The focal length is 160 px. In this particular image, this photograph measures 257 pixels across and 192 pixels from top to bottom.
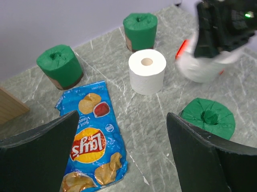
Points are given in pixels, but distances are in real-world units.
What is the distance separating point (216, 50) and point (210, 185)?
10.96 inches

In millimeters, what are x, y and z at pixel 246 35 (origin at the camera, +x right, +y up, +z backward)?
(198, 103, -260)

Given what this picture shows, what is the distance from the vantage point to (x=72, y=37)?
0.66 meters

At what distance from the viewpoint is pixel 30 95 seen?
1.848 feet

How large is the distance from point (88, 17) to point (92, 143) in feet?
1.65

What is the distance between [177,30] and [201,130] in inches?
27.46

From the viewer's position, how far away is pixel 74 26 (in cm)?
63.3

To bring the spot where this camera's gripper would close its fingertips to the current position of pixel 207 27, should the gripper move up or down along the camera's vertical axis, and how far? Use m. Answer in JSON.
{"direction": "up", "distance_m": 0.140}

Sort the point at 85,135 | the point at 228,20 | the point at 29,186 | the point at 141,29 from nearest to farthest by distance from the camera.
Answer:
the point at 29,186, the point at 228,20, the point at 85,135, the point at 141,29

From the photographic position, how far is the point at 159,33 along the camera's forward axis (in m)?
0.69

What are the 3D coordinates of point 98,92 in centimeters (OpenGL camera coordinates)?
(-9.7, 1.3, -52.5)

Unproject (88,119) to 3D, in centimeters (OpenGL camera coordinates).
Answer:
(-11.6, -6.8, -46.4)

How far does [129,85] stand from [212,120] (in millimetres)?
285

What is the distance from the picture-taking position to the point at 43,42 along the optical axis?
608 mm

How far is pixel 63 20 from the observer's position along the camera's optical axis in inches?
23.26

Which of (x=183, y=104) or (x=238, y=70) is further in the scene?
(x=238, y=70)

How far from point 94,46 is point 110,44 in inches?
2.77

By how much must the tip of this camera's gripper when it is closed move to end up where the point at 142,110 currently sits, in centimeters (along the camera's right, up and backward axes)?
(5.1, -2.4, -34.7)

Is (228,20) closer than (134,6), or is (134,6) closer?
(228,20)

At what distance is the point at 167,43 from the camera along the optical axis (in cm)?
65.4

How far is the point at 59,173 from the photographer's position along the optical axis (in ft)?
0.36

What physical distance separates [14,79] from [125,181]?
22.34 inches

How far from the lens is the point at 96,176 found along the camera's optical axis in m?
0.37

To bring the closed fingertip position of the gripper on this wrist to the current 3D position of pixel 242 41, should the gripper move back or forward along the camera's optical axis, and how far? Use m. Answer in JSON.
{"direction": "forward", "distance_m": 0.120}

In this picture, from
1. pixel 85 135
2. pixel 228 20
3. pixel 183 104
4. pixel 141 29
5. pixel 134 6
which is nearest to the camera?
pixel 228 20

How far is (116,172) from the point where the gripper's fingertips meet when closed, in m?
0.28

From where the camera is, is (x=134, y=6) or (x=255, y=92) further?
(x=134, y=6)
